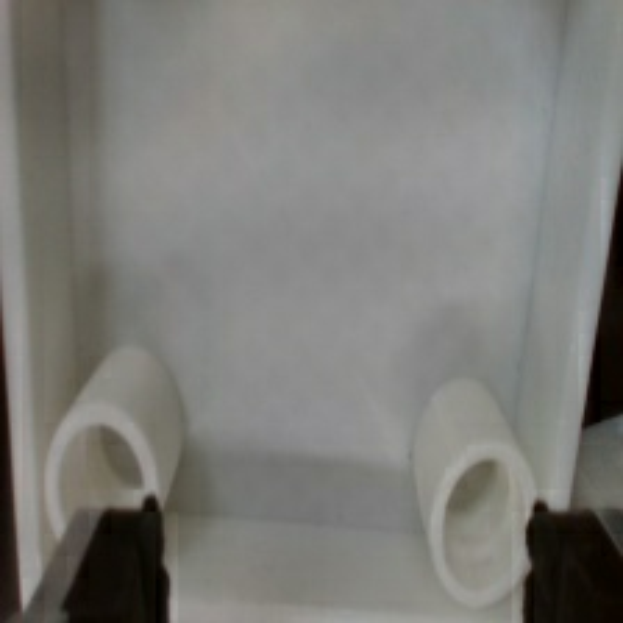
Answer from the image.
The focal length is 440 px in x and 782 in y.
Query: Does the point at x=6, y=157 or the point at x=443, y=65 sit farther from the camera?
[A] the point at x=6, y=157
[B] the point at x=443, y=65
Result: [B]
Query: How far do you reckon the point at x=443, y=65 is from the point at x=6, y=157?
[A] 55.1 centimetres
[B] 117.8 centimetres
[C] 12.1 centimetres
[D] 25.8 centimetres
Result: [C]
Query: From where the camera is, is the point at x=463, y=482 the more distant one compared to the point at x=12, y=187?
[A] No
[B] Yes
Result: [B]
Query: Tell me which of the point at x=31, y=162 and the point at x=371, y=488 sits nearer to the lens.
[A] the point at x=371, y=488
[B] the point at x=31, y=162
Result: [B]
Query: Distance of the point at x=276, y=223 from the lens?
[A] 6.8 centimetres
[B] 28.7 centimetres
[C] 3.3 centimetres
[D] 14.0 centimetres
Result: [D]
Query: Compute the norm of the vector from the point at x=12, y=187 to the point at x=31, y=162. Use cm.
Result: 0.7 centimetres
